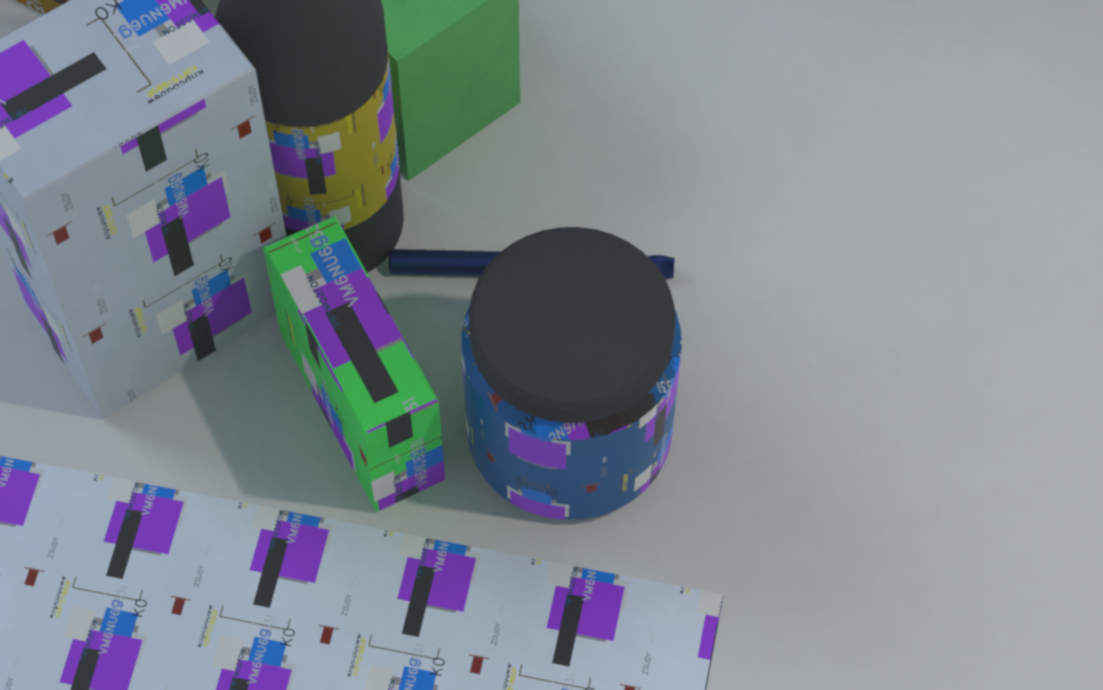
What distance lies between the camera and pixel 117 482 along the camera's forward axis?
938 millimetres

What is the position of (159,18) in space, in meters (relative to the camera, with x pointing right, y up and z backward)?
(-0.133, 0.111, -0.836)

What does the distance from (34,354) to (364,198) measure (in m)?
0.148

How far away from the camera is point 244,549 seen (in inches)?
36.41

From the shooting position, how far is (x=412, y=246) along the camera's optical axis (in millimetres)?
986

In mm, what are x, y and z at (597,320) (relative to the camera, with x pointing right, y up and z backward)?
(16, 9, -861)

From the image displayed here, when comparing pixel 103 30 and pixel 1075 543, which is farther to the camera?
pixel 1075 543

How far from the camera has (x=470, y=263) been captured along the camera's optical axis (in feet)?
3.186

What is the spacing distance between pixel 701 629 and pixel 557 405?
11.8cm

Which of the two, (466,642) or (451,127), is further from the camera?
(451,127)

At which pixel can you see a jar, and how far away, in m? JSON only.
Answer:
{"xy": [570, 373], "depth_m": 0.852}

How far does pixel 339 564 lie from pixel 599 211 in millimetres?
183

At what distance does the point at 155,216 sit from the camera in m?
0.861

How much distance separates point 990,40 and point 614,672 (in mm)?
323

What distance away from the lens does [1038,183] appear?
100.0 centimetres

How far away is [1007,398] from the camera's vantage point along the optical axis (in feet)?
3.135

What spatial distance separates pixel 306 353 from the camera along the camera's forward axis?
3.020 ft

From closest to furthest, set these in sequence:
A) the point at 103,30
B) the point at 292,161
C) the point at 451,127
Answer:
the point at 103,30, the point at 292,161, the point at 451,127
